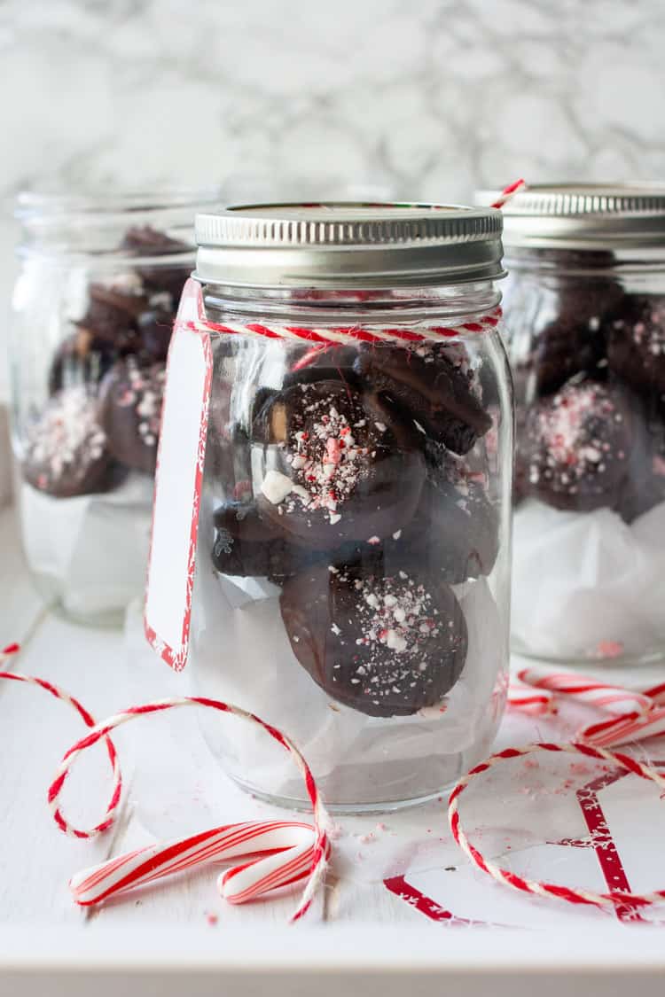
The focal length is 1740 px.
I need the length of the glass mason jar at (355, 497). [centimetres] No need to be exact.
About 17 cm
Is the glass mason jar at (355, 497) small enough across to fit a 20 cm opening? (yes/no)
Yes
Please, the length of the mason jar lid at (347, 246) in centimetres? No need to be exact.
About 8 cm
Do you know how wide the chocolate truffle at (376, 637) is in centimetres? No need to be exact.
About 6 cm
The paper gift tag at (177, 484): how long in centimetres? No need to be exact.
About 11 cm
